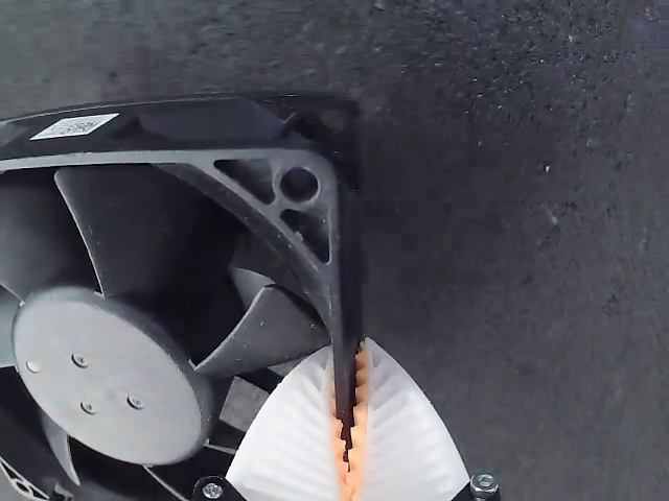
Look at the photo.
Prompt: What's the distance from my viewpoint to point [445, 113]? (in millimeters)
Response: Relative to the camera, point [445, 113] sits at a depth of 118 millimeters.

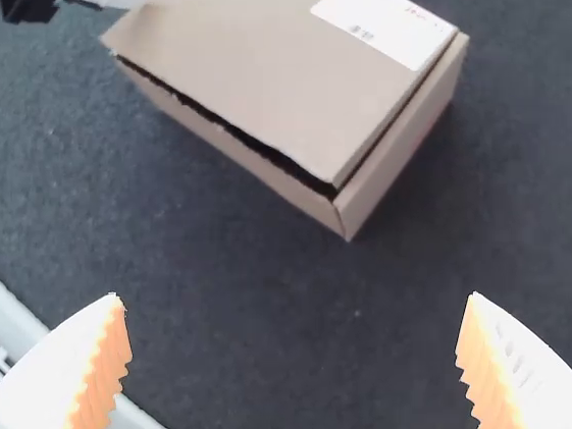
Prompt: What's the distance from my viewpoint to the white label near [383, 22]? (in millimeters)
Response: Relative to the camera, the white label near [383, 22] sits at a depth of 289 millimeters.

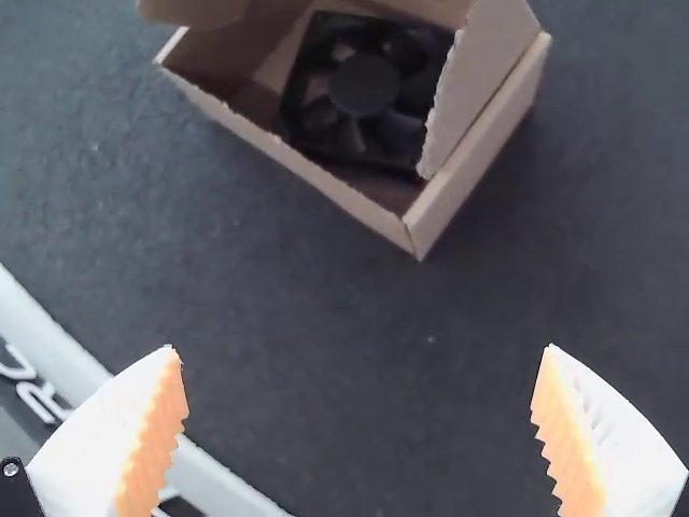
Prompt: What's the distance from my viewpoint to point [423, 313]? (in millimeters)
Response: Relative to the camera, point [423, 313] sits at a depth of 342 millimeters.

